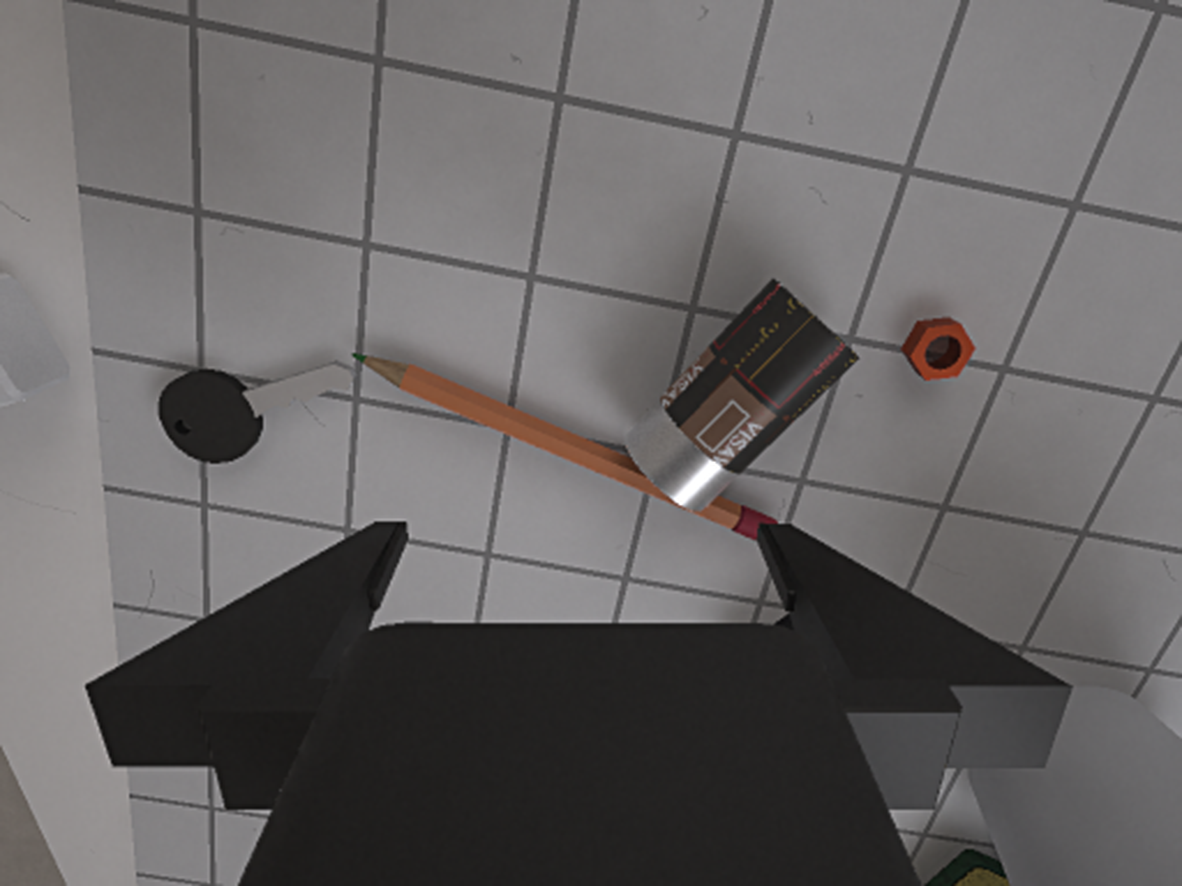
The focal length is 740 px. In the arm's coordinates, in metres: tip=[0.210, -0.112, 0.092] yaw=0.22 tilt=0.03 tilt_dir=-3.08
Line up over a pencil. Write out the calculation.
Pencil: at (550, 439)
Where the gripper would land: (588, 455)
Offset right in the picture ≈ -0.009 m
Offset up in the picture ≈ 0.004 m
Picture right, in the arm's axes = (cos(yaw), sin(yaw)) = (cos(0.22), sin(0.22)) = (0.976, 0.218)
Picture up, in the arm's axes = (-sin(yaw), cos(yaw)) = (-0.218, 0.976)
Move = offset right × picture right + offset up × picture up = -0.009 × (0.976, 0.218) + 0.004 × (-0.218, 0.976) = (-0.010, 0.002) m
Target = tip + move = (0.210, -0.112) + (-0.010, 0.002) = (0.200, -0.110) m
Length of the move = √((-0.010)² + 0.002²) = 0.010 m
Already lined up (within 0.02 m)? 0.010 < 0.02, so yes
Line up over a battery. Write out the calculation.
Battery: at (737, 398)
Where the gripper would land: (588, 455)
Offset right in the picture ≈ 0.033 m
Offset up in the picture ≈ 0.022 m
Picture right, in the arm's axes = (cos(yaw), sin(yaw)) = (cos(0.22), sin(0.22)) = (0.976, 0.218)
Picture up, in the arm's axes = (-sin(yaw), cos(yaw)) = (-0.218, 0.976)
Move = offset right × picture right + offset up × picture up = 0.033 × (0.976, 0.218) + 0.022 × (-0.218, 0.976) = (0.027, 0.029) m
Target = tip + move = (0.210, -0.112) + (0.027, 0.029) = (0.237, -0.083) m
Length of the move = √(0.027² + 0.029²) = 0.040 m
Already lined up (within 0.02 m)? 0.040 ≥ 0.02, so no
